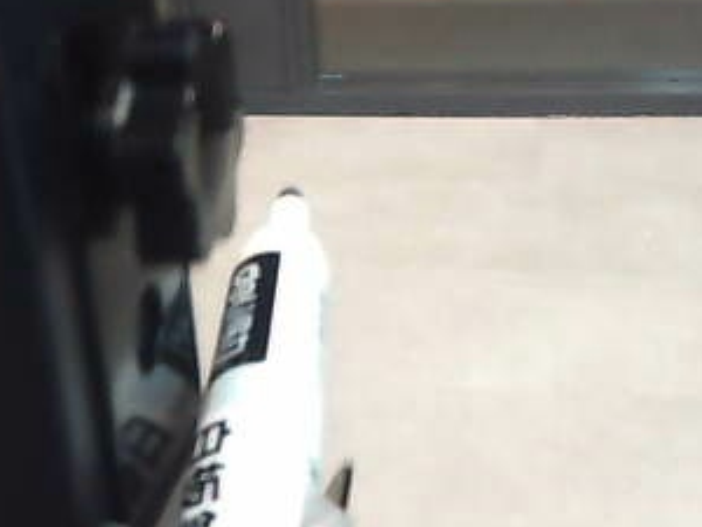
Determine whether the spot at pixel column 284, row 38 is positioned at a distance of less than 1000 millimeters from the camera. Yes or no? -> no
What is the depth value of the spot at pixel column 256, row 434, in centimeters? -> 11.0
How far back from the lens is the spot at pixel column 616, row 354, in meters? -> 1.573
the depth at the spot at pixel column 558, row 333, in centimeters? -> 162.5
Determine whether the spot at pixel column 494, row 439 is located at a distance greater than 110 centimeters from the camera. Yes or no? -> yes
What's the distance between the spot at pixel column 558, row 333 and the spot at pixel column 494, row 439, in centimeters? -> 26.4
